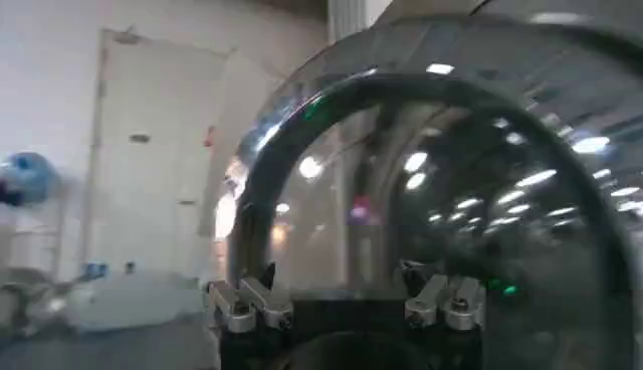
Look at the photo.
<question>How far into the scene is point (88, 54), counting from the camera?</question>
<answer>3.02 meters</answer>
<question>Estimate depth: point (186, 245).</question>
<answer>3.19 meters</answer>
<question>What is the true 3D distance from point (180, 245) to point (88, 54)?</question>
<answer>1.98 meters</answer>
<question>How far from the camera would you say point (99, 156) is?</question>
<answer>2.98 meters</answer>
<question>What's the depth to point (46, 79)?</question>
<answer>2.87 meters</answer>
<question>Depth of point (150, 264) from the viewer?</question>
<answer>3.04 meters</answer>
